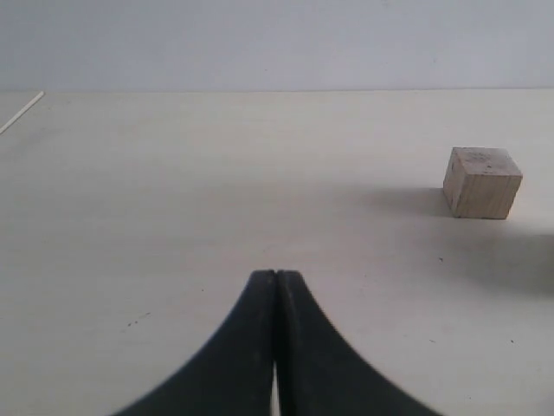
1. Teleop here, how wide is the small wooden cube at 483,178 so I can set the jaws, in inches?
2.7 in
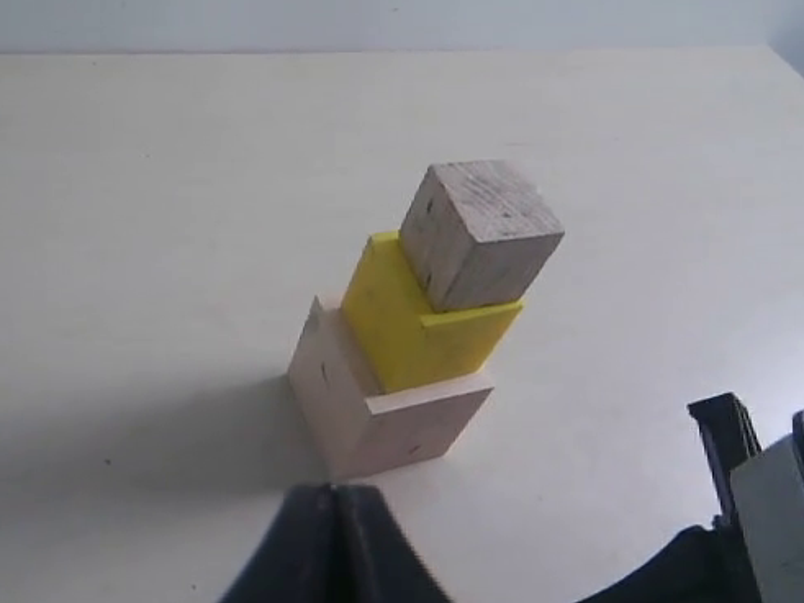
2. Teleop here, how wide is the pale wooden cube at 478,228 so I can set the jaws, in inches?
2.9 in
